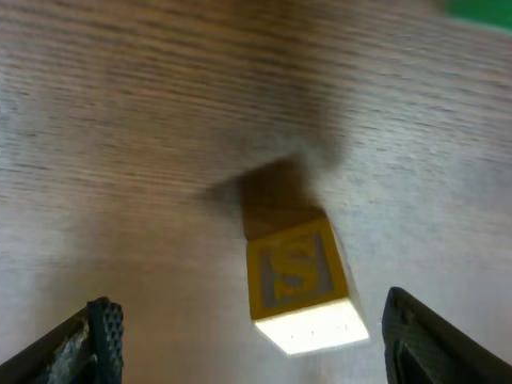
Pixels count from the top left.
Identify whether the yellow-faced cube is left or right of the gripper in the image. right
